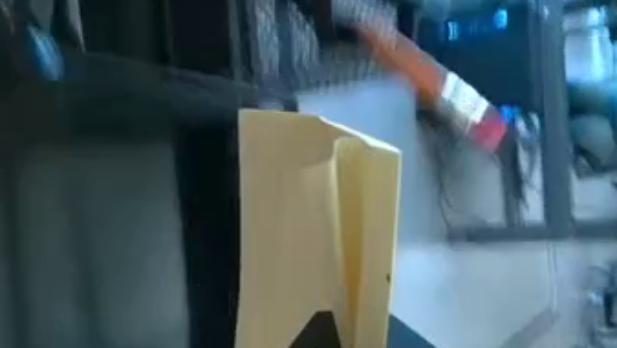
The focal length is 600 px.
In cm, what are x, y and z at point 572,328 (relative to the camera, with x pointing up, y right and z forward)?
(-94.6, 160.9, 356.3)

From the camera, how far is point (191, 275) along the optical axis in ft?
0.814

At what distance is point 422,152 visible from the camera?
2.595 metres

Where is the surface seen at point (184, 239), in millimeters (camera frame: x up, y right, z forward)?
(-28, -52, 248)

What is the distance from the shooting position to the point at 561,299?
360.2 cm

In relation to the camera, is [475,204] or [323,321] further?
[475,204]

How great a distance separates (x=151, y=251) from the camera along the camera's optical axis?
23.2cm

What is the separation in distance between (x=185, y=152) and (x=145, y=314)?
7.0 cm

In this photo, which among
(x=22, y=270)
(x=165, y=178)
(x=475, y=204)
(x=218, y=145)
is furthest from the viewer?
(x=475, y=204)

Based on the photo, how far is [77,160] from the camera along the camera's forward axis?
20.8cm

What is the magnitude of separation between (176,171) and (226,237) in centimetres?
4.0

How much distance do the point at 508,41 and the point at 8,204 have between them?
2670mm

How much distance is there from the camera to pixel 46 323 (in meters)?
0.190

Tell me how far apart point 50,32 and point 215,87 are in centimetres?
8.1

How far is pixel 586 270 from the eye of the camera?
354.3cm

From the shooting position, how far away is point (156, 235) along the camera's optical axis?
235 millimetres

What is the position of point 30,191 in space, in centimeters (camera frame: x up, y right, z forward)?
(-0.6, -9.1, 19.2)

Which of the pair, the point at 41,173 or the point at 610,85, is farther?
the point at 610,85

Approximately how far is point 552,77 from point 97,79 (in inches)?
103.16

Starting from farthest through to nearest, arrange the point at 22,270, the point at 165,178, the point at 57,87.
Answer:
the point at 165,178 > the point at 57,87 > the point at 22,270

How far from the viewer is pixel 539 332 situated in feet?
12.277

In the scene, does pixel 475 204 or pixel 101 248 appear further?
pixel 475 204

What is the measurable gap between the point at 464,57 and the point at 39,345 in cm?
270.2
